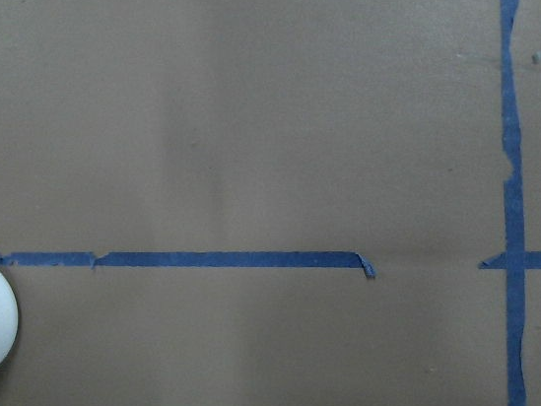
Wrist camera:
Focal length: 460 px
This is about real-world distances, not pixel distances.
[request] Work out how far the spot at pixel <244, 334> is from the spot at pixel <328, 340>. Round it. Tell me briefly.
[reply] Roughly 0.05 metres.
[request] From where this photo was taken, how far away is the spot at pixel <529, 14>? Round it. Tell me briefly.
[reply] Roughly 0.25 metres from the viewpoint.
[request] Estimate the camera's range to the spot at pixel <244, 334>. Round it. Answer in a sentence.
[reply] I'd say 0.29 metres.
